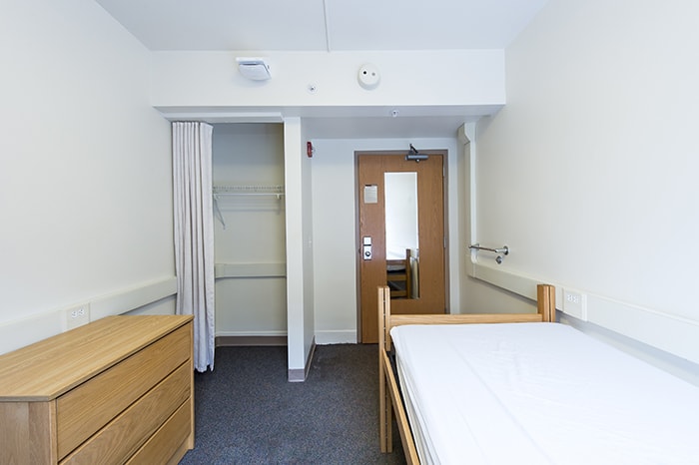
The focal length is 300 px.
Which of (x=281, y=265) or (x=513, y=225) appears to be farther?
(x=281, y=265)

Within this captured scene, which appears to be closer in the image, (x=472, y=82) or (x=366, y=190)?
(x=472, y=82)

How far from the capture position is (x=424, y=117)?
2.56 meters

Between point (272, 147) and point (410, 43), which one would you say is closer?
point (410, 43)

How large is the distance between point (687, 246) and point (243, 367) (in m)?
2.98

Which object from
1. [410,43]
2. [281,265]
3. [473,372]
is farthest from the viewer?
[281,265]

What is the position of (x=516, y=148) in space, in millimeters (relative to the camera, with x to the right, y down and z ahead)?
(1149, -579, 2061)

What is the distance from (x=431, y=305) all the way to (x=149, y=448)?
2683mm

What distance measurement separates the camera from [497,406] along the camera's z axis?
2.85 feet

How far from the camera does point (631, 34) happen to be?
1222mm

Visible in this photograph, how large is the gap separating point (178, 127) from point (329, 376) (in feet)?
7.73

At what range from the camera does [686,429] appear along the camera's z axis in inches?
30.4

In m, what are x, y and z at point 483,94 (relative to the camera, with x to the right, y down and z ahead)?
(0.97, -1.00, 2.18)

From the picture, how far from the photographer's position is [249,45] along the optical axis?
208 centimetres

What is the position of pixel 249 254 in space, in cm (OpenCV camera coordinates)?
(-109, 24, 326)

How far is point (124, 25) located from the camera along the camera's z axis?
6.15ft

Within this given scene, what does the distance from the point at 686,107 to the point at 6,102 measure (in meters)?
2.55

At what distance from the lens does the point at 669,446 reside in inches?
28.0

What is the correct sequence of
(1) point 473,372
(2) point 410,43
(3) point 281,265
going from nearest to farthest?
(1) point 473,372
(2) point 410,43
(3) point 281,265

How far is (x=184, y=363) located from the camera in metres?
1.62

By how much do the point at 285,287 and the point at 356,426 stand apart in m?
1.68

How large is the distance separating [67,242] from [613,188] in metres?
2.56

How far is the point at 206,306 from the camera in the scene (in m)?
2.39
